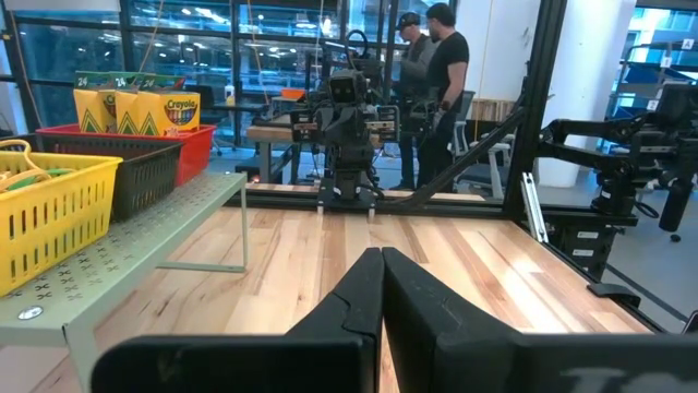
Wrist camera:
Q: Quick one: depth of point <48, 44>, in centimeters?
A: Approx. 349.6 cm
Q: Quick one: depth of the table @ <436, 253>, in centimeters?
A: Approx. 59.1 cm
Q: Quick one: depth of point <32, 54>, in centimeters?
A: Approx. 351.6 cm
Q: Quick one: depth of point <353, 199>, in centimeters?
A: Approx. 76.1 cm
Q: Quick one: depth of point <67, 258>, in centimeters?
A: Approx. 22.5 cm
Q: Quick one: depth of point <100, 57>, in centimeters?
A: Approx. 352.4 cm
